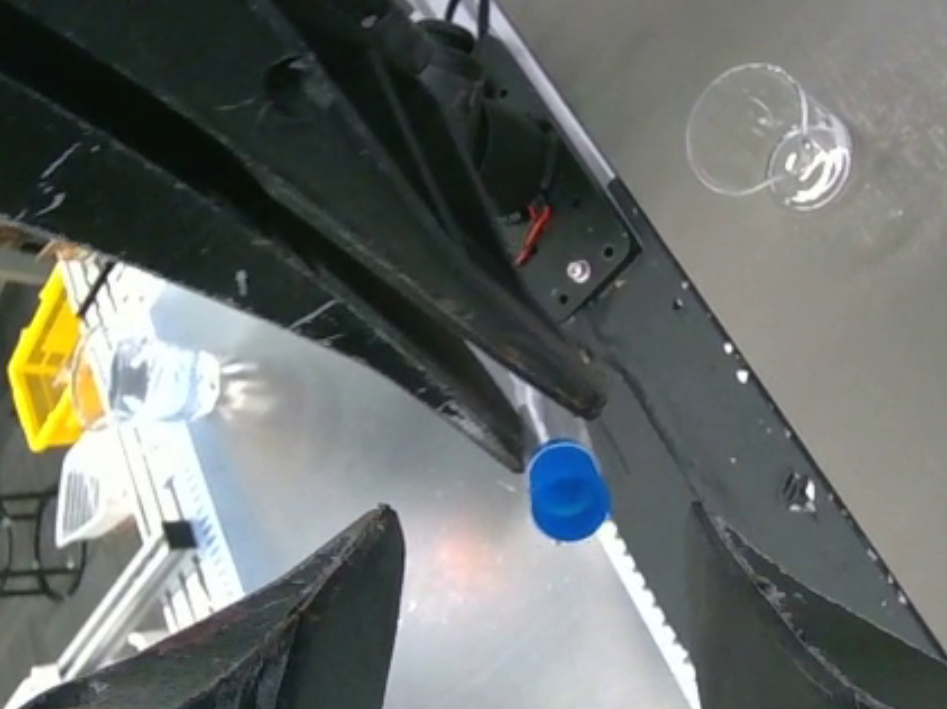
the cap distance from lens: 5.6 in
the cap width across: 0.5 in
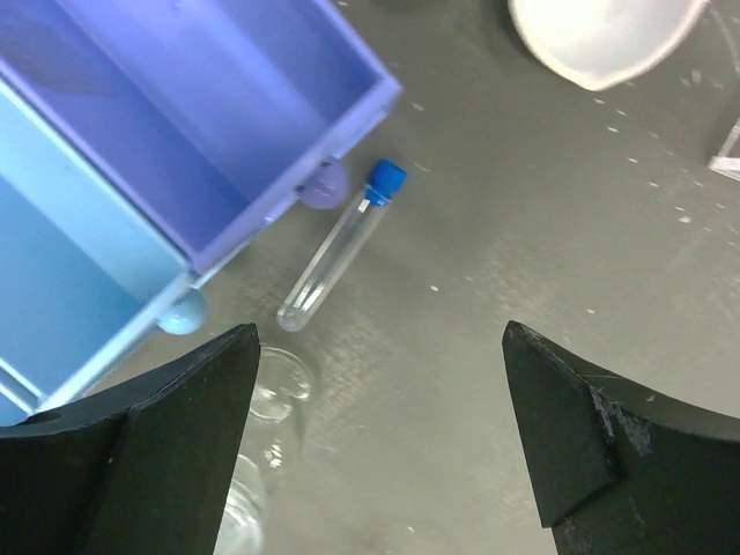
the blue-capped tube distance from lens: 8.0 in
the blue-capped tube width across: 0.6 in
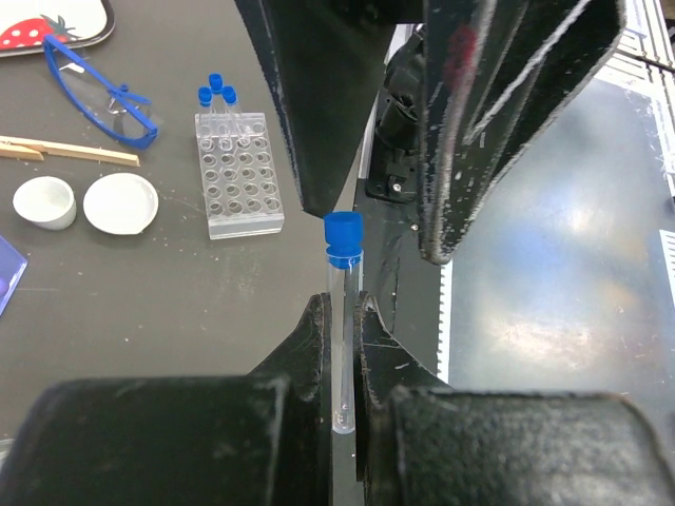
the blue cap distance from lens: 5.2 in
the blue cap width across: 0.5 in
